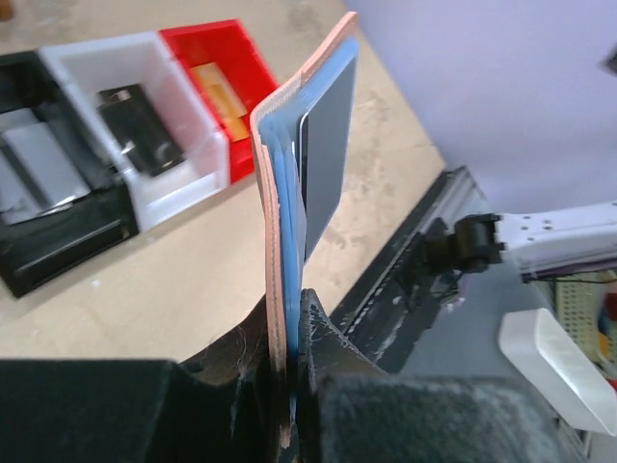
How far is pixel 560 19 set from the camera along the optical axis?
628 millimetres

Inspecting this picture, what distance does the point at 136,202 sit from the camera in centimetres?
36.4

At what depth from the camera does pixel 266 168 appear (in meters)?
0.095

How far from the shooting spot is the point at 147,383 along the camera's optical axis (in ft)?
0.104

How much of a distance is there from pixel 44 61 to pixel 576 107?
813 mm

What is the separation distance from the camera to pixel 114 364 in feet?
0.108

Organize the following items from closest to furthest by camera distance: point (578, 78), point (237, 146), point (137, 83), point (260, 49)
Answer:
point (137, 83)
point (237, 146)
point (260, 49)
point (578, 78)

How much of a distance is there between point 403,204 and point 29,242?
57.7 cm

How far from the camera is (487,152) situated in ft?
2.720

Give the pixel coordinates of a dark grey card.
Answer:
(328, 145)

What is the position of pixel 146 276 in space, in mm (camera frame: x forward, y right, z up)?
(408, -183, -45)

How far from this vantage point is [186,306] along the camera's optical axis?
42.5 cm

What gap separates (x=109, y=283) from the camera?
0.385 meters

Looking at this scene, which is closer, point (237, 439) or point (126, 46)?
point (237, 439)

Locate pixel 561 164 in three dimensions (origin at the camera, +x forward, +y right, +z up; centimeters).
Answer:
(75.7, 50.6, 14.3)

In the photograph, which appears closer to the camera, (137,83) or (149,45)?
(149,45)

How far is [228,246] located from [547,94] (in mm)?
655

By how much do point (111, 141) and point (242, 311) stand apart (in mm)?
239
